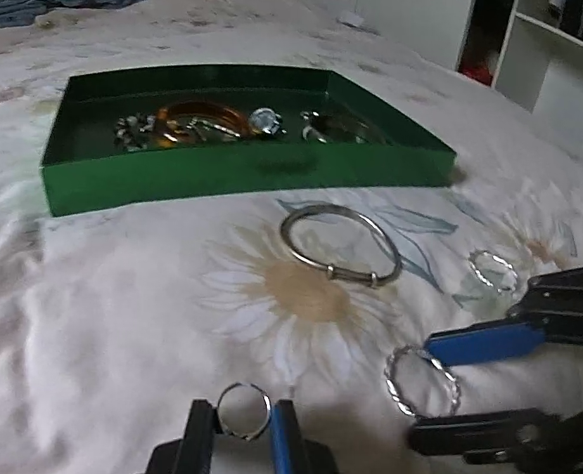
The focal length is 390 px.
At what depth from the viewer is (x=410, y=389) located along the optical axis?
0.481 feet

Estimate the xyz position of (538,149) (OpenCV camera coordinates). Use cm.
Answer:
(38.4, -15.2, 51.0)

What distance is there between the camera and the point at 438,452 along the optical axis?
0.398 ft

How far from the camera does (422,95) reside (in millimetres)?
546

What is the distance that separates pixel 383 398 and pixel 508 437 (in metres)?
0.053

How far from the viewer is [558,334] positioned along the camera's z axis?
145mm

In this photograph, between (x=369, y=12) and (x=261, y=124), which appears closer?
(x=261, y=124)

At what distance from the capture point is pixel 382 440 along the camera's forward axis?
0.415 ft

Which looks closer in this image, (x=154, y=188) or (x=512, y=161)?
(x=154, y=188)

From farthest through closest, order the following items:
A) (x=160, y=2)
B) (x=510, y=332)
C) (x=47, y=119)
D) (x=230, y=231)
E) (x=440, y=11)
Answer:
(x=440, y=11), (x=160, y=2), (x=47, y=119), (x=230, y=231), (x=510, y=332)

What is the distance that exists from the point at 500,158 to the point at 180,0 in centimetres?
124.8

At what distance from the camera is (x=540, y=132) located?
2.075ft

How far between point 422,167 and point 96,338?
0.254 meters

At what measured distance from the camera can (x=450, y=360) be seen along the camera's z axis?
16.5cm

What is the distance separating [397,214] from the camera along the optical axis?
0.253 m

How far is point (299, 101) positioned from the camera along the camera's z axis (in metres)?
0.414

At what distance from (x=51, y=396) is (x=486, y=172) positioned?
15.64 inches

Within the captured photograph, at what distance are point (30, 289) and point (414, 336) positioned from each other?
0.182 m

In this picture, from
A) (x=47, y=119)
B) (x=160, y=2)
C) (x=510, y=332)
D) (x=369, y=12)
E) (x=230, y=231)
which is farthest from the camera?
(x=369, y=12)

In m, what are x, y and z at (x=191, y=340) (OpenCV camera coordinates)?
(-0.039, 0.040, 0.147)

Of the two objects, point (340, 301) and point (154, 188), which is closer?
point (340, 301)

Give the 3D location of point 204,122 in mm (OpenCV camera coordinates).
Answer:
(-68, -95, 305)

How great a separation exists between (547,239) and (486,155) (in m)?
0.149
